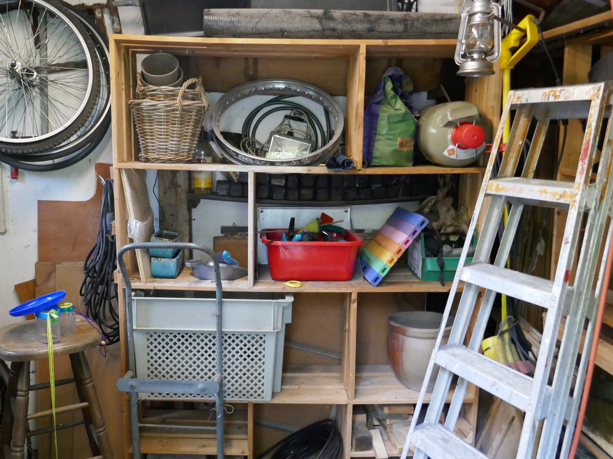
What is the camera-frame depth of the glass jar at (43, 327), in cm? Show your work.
Edges: (53, 305), (53, 343)
True size across the view ~ 13.4 cm
Size in the image = 343 - 305 = 38 px
Focal length ~ 500 px
Distance from the camera = focal length * true size / size in the image = 500 * 13.4 / 38 = 176.3 cm
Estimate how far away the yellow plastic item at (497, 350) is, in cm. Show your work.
Edges: (485, 355), (514, 344)
True size across the view ~ 10.7 cm
Size in the image = sqrt((514 - 485)**2 + (355 - 344)**2) = 31 px
Distance from the camera = focal length * true size / size in the image = 500 * 10.7 / 31 = 172.6 cm
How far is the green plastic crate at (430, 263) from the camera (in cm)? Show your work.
Edges: (407, 254), (473, 254)
True size across the view ~ 28.2 cm
Size in the image = 473 - 407 = 66 px
Distance from the camera = focal length * true size / size in the image = 500 * 28.2 / 66 = 213.6 cm
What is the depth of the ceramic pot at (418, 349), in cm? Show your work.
Edges: (418, 311), (418, 391)
True size across the view ~ 34.9 cm
Size in the image = 391 - 311 = 80 px
Distance from the camera = focal length * true size / size in the image = 500 * 34.9 / 80 = 218.1 cm
